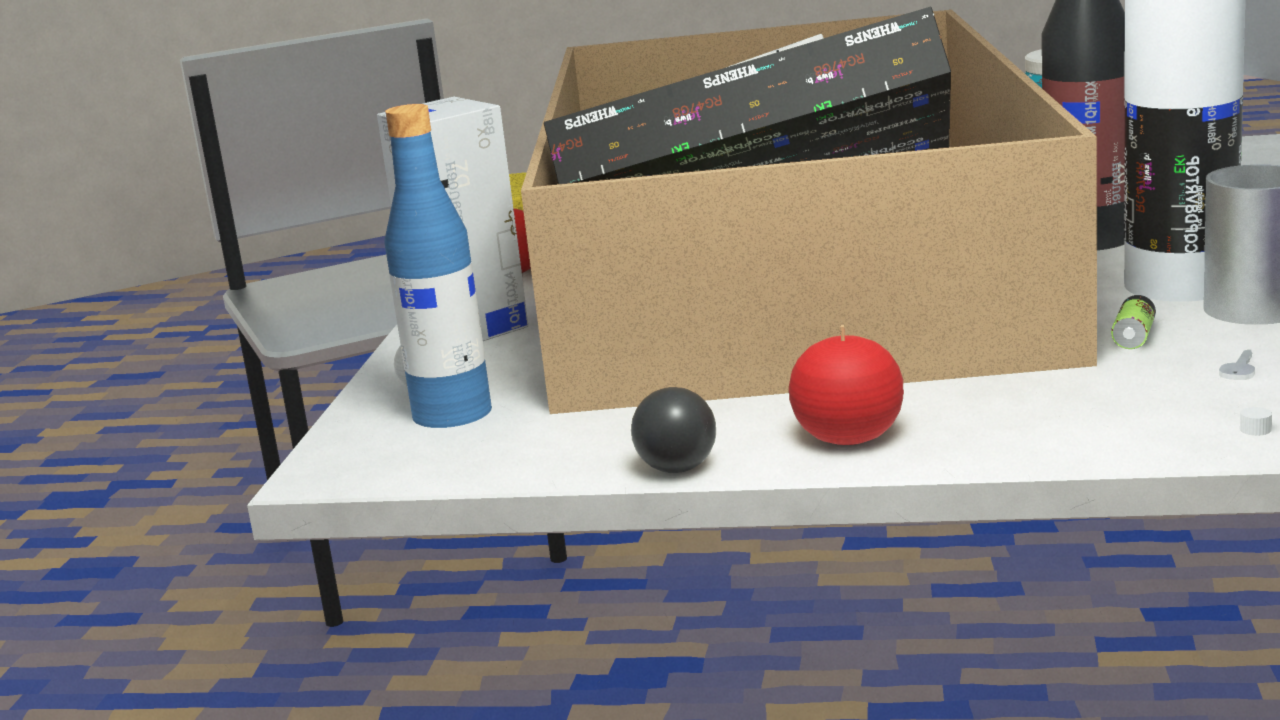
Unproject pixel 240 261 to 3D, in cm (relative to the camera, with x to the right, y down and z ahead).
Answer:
(-66.8, -16.5, 274.4)

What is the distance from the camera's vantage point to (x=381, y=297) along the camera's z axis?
103.50 inches

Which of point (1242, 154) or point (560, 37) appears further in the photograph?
point (560, 37)

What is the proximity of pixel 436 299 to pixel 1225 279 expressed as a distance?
591 millimetres

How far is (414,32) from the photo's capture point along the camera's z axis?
9.054ft

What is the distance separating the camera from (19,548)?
2.97 m

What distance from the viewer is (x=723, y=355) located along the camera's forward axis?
1191 mm

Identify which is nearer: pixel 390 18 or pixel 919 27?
pixel 919 27

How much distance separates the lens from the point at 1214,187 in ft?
4.02

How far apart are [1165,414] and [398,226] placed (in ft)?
1.78

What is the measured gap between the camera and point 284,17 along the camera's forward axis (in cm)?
448.8

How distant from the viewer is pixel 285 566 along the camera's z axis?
2795 millimetres

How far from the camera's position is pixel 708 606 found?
2.52 metres

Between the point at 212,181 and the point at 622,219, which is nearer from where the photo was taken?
the point at 622,219

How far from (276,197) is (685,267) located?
1716 millimetres

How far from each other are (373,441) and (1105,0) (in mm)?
715

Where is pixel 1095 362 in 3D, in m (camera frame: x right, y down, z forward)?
(0.330, 0.002, 1.189)
